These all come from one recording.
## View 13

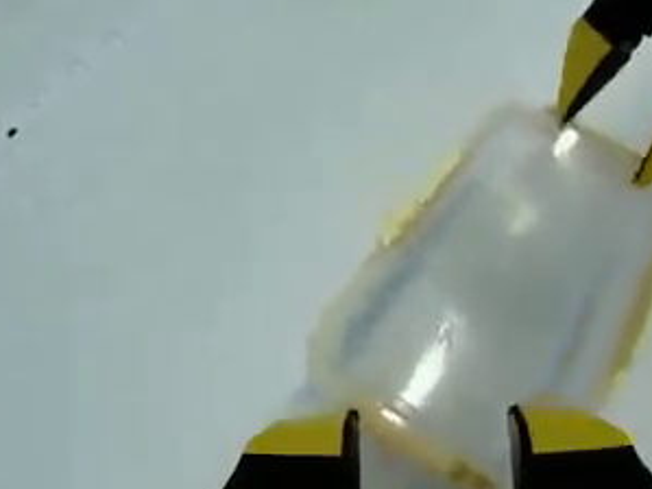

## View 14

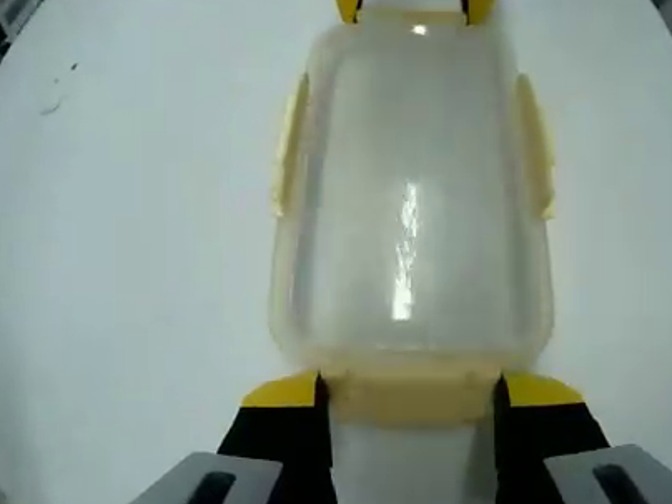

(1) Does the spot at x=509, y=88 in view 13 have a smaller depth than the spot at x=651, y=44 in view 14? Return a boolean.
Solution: False
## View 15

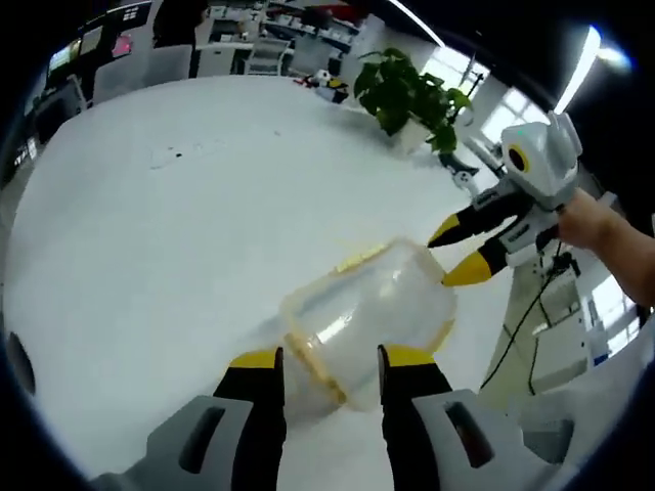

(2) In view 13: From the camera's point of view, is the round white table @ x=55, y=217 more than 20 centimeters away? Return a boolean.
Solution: True
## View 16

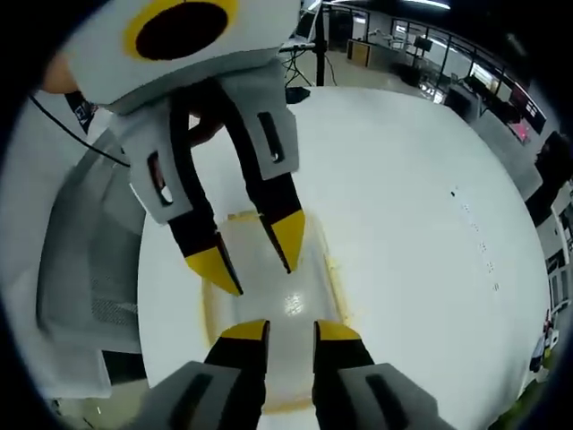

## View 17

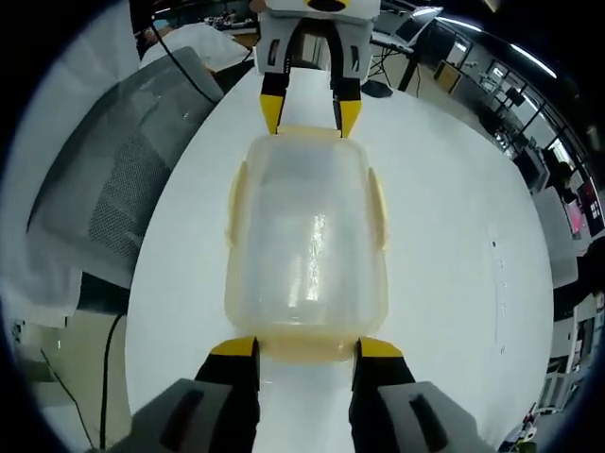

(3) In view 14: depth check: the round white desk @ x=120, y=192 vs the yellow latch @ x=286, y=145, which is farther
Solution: round white desk
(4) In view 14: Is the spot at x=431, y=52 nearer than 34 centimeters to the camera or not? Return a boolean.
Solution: True
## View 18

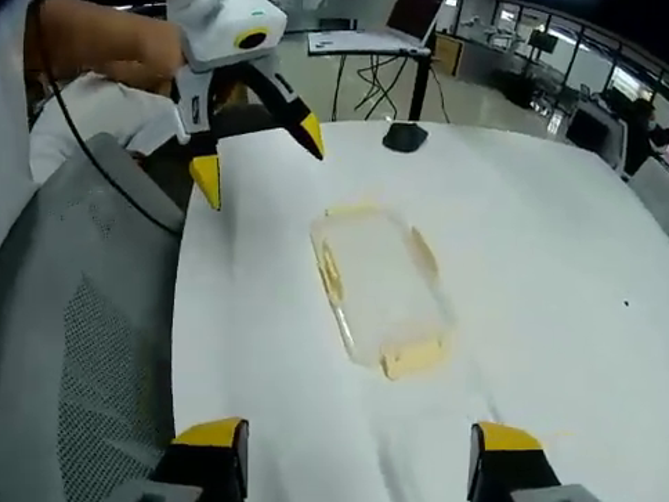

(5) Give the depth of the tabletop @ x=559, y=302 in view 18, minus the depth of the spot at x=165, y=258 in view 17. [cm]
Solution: 6.9
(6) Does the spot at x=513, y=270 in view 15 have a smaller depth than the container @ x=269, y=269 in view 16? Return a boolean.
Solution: False
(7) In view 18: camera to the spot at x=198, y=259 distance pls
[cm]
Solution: 30.0
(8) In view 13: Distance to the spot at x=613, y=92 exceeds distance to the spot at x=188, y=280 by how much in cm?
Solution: 6.2
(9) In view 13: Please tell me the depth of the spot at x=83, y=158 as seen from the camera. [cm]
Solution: 29.9
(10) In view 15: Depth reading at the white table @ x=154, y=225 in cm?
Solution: 20.1
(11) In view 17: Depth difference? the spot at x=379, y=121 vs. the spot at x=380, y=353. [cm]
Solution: 25.5
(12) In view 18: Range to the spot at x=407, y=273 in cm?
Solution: 29.1
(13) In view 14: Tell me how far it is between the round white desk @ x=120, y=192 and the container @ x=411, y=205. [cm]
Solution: 18.9
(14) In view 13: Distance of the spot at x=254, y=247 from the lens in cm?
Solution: 26.3
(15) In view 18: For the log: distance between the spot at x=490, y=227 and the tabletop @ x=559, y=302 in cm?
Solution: 13.4
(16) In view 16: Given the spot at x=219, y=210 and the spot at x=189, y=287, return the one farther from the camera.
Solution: spot at x=219, y=210
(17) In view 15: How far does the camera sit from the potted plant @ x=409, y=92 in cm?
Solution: 41.6
